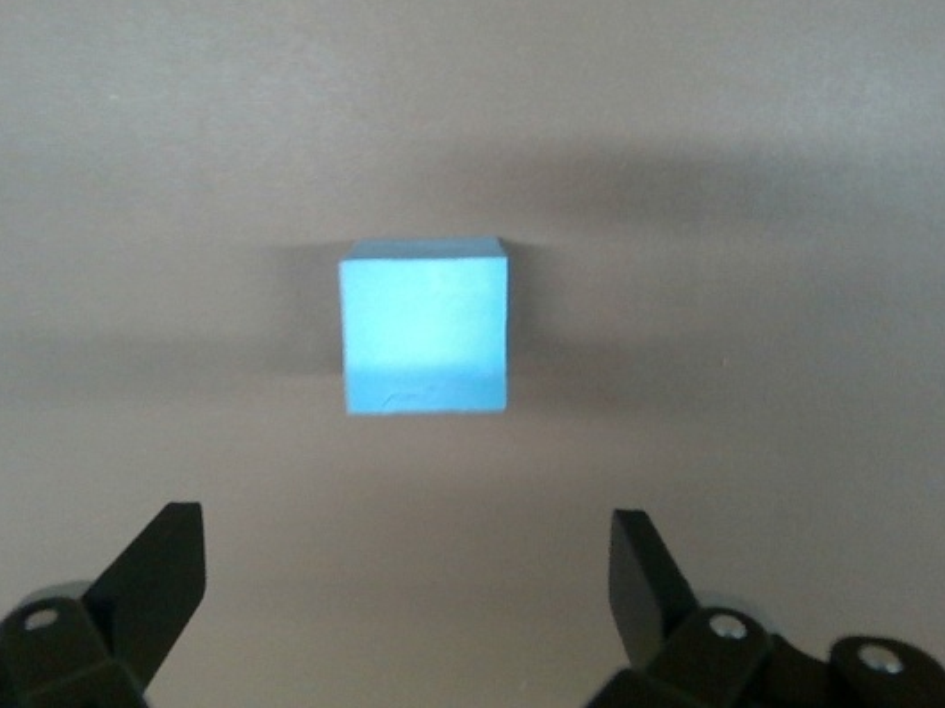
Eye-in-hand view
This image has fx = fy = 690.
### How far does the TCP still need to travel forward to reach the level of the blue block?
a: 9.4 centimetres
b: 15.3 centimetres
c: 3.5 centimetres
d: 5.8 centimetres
a

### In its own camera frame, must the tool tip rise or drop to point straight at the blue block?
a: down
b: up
b

